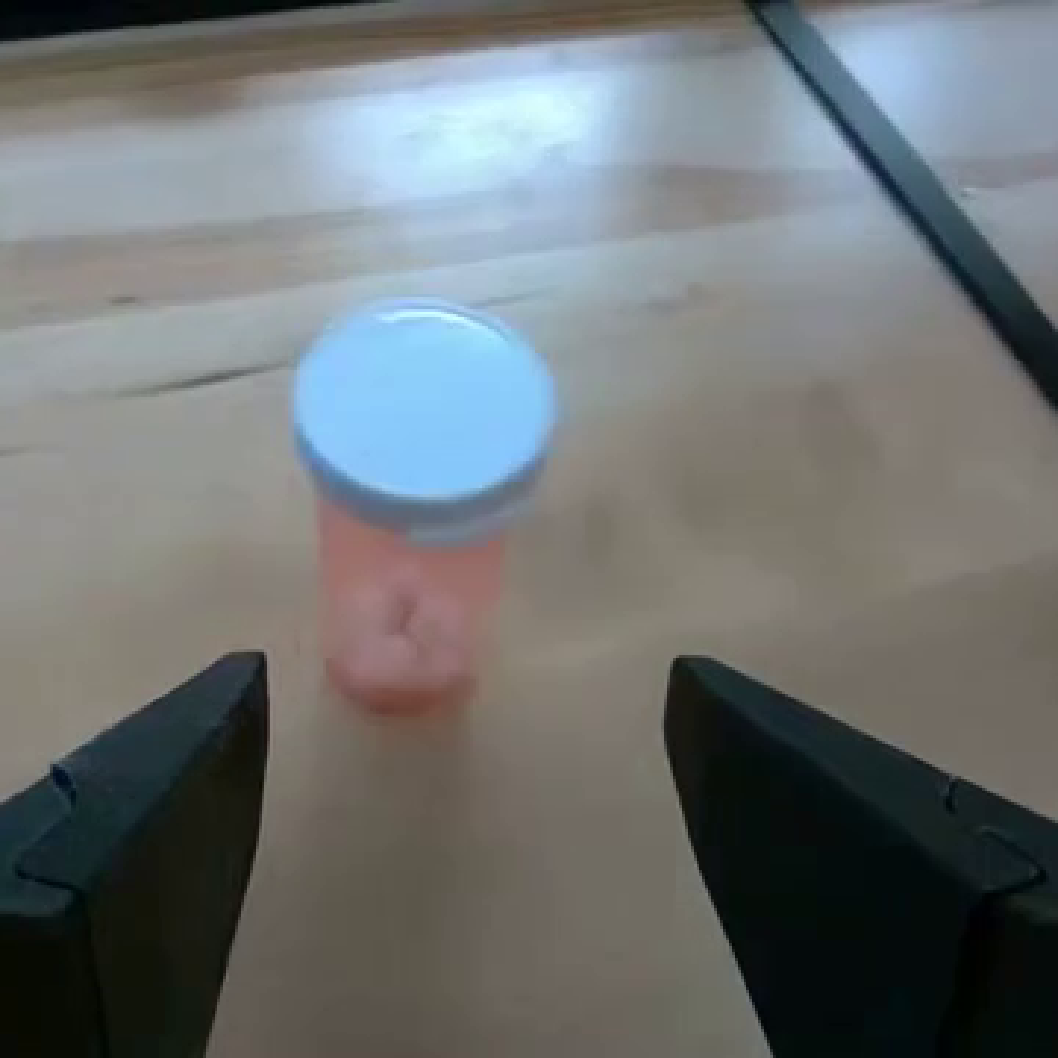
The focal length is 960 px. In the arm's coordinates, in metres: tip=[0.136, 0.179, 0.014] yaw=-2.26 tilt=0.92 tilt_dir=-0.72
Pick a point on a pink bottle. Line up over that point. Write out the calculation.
Pink bottle: at (409, 530)
Where the gripper would land: (465, 784)
Offset right in the image ≈ -0.010 m
Offset up in the image ≈ 0.007 m
Image right, in the arm's axes = (cos(yaw), sin(yaw)) = (cos(-2.26), sin(-2.26)) = (-0.636, -0.772)
Image up, in the arm's axes = (-sin(yaw), cos(yaw)) = (0.772, -0.636)
Move = offset right * image right + offset up * image up = -0.010 * (-0.636, -0.772) + 0.007 * (0.772, -0.636) = (0.012, 0.003) m
Goal = tip + move = (0.136, 0.179) + (0.012, 0.003) = (0.148, 0.182) m
Length of the move = sqrt(0.012^2 + 0.003^2) = 0.012 m
Lined up before moving (within 0.02 m)? 0.012 < 0.02, so yes
